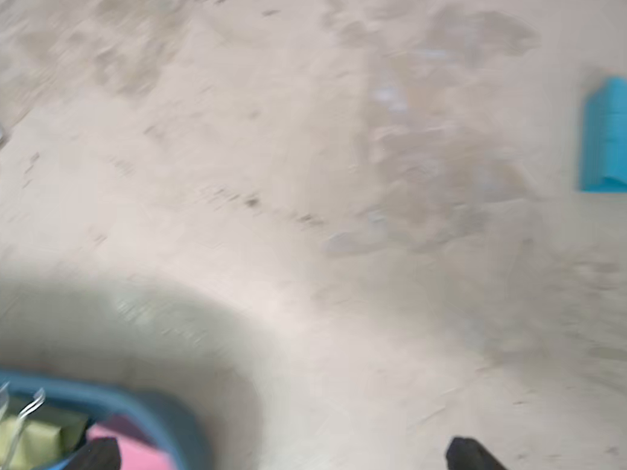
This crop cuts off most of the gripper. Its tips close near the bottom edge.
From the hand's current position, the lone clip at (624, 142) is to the right.
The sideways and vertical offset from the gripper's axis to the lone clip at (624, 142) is 16.8 cm right and 3.6 cm up.
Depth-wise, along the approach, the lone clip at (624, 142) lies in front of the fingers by 13.8 cm.
